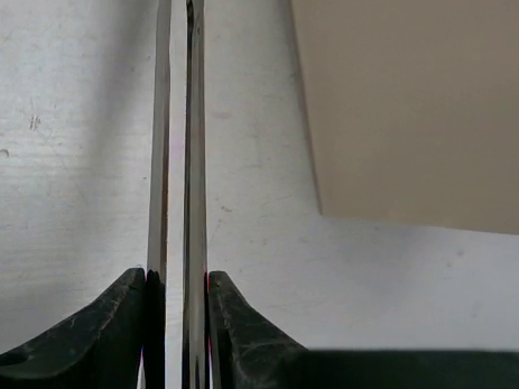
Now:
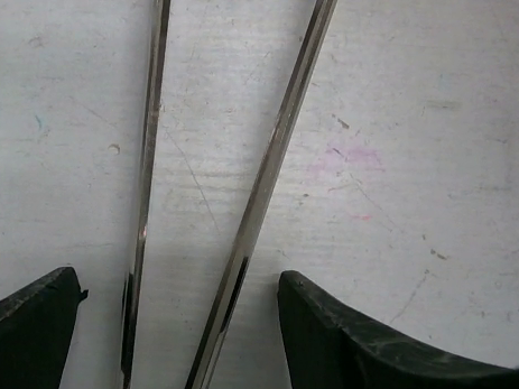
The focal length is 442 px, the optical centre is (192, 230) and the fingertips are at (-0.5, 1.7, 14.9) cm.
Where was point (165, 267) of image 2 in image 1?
[54, 238]
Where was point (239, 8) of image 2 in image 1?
[87, 46]
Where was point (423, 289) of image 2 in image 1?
[218, 232]
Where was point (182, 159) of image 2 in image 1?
[57, 158]
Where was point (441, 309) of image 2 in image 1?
[229, 242]
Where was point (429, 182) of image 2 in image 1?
[218, 164]
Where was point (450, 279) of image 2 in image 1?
[233, 223]
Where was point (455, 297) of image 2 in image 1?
[237, 234]
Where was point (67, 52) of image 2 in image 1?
out of view
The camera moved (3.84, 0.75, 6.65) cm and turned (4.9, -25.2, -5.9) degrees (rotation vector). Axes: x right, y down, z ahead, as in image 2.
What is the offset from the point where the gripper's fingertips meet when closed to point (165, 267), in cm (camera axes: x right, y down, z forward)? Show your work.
Same point in image 1: (54, 238)
Lens distortion: small
Corrected for the turn = (54, 238) rotated by (-4.9, 25.2, 5.9) degrees = (251, 272)
Disparity in x = 251 - 165 = 86 px
Pixels from centre = 251 - 192 = 59 px
Depth = (focal length × move right - pixels from centre × move ahead) / disparity = (442 × 3.84 - 59 × 6.65) / 86 = (1697.28 - 392.35) / 86 = 1304.93 / 86 = 15.2 cm
Right of the camera = (x - centre x) × depth / focal length = (165 - 192) × 15.2 / 442 = -0.9 cm
Down from the camera = (y - centre y) × depth / focal length = (267 - 230) × 15.2 / 442 = 1.3 cm
From the fingertips = (right, down, depth) - fingertips = (-0.9, 1.3, 15.2) - (-0.5, 1.7, 14.9) = (-0.4, -0.4, 0.3) cm
Is that point where the fingertips would close? yes
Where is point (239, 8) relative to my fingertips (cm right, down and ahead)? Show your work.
Same point in image 1: (87, 46)
Lens distortion: small
Corrected for the turn = (87, 46) rotated by (-4.9, 25.2, 5.9) degrees = (302, 89)
Disparity in y = 89 - 8 = 81 px
Pixels from centre = 89 - 230 = -141 px
Depth = (focal length × move down - pixels from centre × move ahead) / disparity = (442 × 0.75 - (-141) × 6.65) / 81 = (331.5 - (-937.65)) / 81 = 1269.15 / 81 = 15.7 cm
Right of the camera = (x - centre x) × depth / focal length = (239 - 192) × 15.7 / 442 = 1.7 cm
Down from the camera = (y - centre y) × depth / focal length = (8 - 230) × 15.7 / 442 = -7.9 cm
From the fingertips = (right, down, depth) - fingertips = (1.7, -7.9, 15.7) - (-0.5, 1.7, 14.9) = (2.2, -9.6, 0.8) cm
Is that point where the fingertips would close? no
